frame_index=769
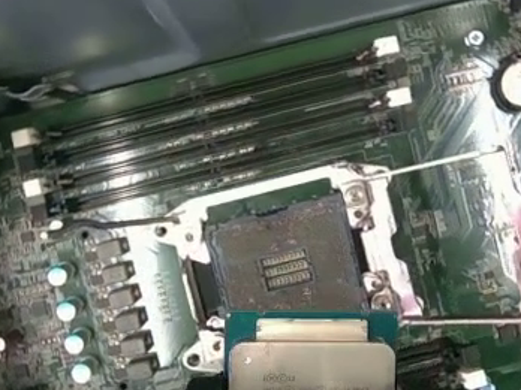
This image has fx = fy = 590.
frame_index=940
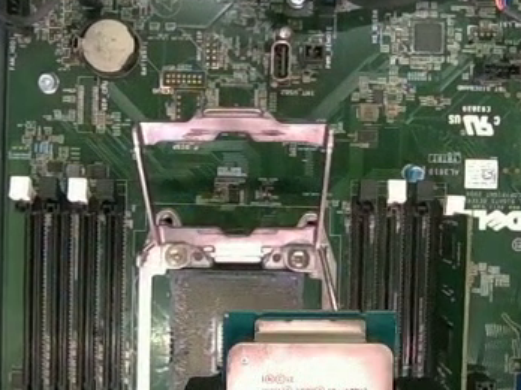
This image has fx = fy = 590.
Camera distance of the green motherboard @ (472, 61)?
230mm
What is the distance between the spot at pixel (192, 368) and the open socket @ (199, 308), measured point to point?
24mm
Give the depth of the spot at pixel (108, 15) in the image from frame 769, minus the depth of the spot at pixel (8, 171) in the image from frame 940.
-64mm
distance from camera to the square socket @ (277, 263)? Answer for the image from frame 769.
250mm
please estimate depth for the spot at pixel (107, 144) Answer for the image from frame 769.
251mm
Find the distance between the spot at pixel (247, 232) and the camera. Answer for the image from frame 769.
249mm
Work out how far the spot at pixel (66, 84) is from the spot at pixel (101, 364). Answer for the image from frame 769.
120mm
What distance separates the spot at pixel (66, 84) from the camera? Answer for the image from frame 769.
248mm
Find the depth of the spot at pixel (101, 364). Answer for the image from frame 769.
257mm
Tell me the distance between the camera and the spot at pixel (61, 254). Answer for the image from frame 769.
256mm
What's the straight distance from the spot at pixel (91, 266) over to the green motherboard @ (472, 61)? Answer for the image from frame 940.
169mm
